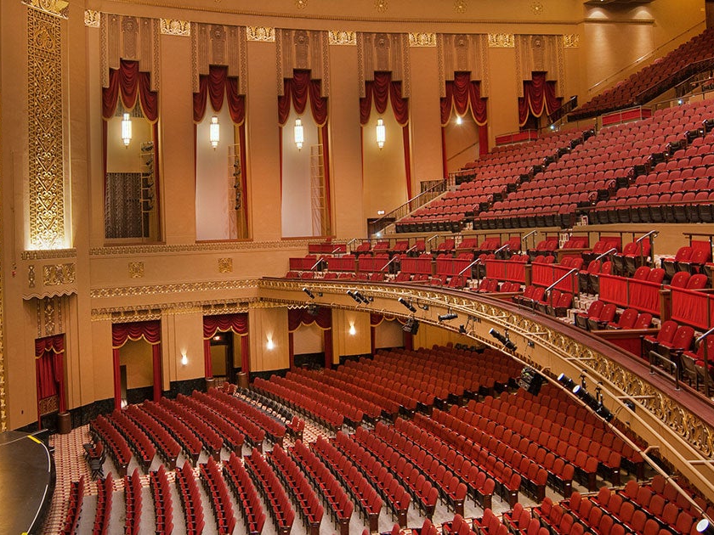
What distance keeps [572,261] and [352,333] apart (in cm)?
710

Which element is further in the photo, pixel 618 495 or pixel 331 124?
pixel 331 124

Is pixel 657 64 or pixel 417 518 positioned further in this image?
pixel 657 64

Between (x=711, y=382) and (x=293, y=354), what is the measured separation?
10318mm

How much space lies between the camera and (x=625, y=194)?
10.6 m

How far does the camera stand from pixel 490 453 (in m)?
8.35

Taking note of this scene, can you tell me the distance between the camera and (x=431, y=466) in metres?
7.97

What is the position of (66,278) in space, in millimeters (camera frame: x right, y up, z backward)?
(-4491, -179, -10402)

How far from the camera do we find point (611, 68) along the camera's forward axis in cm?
1661

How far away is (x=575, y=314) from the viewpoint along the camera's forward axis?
6514mm

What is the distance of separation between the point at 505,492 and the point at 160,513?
3.57 metres

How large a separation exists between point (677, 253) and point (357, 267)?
6.02 m

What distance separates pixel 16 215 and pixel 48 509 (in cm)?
441

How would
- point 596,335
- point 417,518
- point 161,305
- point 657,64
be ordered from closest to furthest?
point 596,335, point 417,518, point 161,305, point 657,64

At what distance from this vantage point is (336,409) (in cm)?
1069

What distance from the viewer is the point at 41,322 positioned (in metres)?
10.1

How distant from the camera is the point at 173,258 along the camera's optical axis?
12763 millimetres

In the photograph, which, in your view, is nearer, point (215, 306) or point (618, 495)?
point (618, 495)

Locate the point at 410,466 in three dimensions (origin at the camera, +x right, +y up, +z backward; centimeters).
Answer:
(58, -224, -799)

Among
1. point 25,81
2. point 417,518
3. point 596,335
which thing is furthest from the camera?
point 25,81

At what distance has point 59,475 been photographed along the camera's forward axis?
348 inches

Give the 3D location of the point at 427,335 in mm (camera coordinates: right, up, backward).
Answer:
(1485, -1459, -15408)

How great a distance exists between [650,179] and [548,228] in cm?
150
